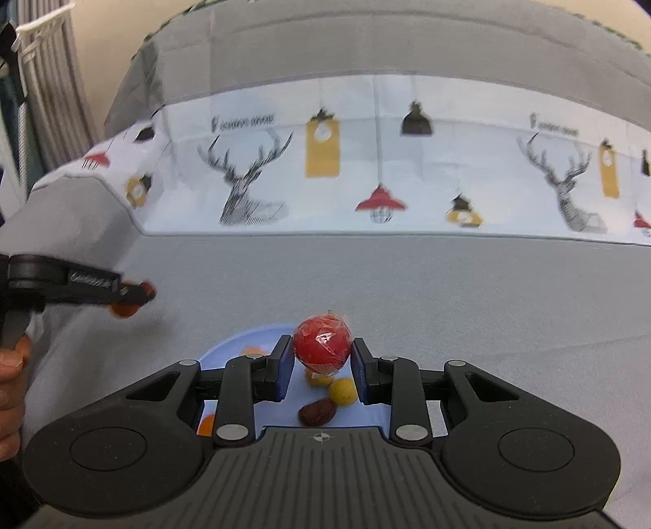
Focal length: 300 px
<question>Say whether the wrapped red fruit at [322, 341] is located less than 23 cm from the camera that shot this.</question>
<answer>yep</answer>
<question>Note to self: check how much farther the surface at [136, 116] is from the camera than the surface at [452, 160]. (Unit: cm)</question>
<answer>13.3 cm</answer>
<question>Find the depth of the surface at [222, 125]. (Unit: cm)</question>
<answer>51.8 cm</answer>
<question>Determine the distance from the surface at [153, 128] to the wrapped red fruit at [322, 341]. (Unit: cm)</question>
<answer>65.2 cm</answer>
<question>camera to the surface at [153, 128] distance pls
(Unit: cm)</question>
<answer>53.9 cm</answer>
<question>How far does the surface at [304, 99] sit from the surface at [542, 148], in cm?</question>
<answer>45.9 cm</answer>
